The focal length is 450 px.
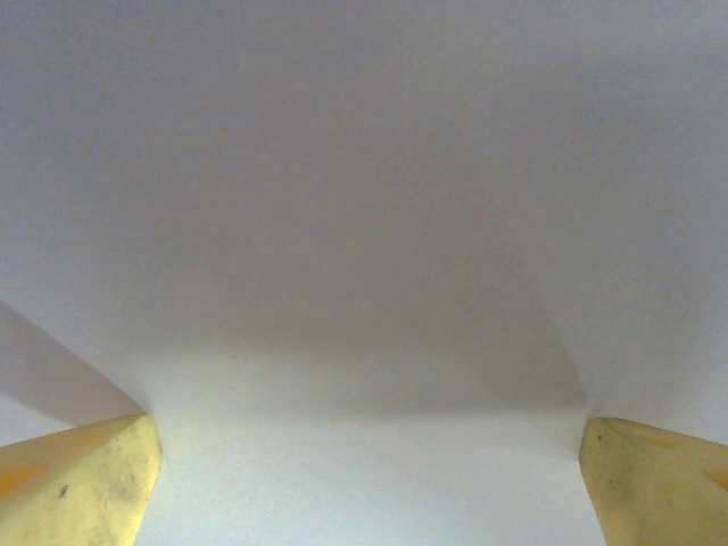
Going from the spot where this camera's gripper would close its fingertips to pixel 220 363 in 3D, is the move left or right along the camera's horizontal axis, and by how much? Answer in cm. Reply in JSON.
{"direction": "left", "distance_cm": 2.9}

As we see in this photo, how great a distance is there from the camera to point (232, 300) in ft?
0.268

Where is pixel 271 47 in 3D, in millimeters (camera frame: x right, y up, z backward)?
(-14, 33, -66)

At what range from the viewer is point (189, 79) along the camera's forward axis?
6.7 centimetres

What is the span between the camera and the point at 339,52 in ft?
0.216

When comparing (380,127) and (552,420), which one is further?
(552,420)

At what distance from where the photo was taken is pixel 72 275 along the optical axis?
8.0cm

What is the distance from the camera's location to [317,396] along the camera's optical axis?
0.090m

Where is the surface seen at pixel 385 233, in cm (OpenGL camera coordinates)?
(0.4, 0.7, -7.6)

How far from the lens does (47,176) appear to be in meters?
0.073

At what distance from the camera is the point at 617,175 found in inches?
2.83

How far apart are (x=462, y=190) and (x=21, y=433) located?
0.340ft

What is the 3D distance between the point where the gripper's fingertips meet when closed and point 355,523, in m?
0.030

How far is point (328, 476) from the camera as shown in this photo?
98 millimetres

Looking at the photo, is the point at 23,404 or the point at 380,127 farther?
the point at 23,404

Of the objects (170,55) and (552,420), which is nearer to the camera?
(170,55)

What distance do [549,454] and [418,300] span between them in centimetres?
4.7

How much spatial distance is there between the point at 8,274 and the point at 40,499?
41 millimetres

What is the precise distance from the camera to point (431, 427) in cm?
9.2

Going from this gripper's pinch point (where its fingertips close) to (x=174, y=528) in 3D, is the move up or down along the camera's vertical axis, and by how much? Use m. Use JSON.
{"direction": "down", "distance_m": 0.031}

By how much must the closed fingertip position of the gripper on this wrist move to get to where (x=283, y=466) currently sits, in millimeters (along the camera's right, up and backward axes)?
(-19, -12, -2)

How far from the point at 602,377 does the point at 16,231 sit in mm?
111

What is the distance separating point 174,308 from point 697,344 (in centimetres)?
9.8

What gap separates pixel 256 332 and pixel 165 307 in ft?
0.057

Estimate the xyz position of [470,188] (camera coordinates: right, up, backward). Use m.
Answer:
(0.017, 0.014, -0.073)
